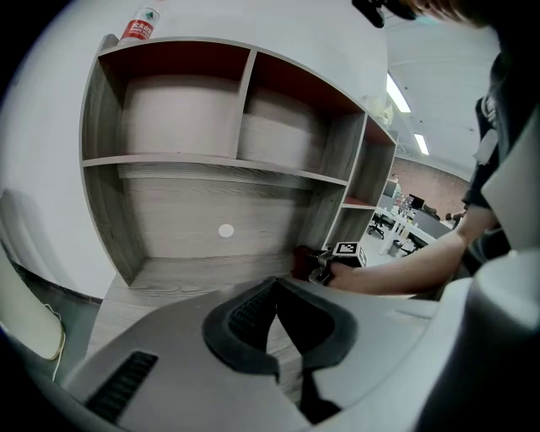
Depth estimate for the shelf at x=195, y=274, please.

Its depth is about 0.343 m.

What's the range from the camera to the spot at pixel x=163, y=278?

Close to 0.290 m.

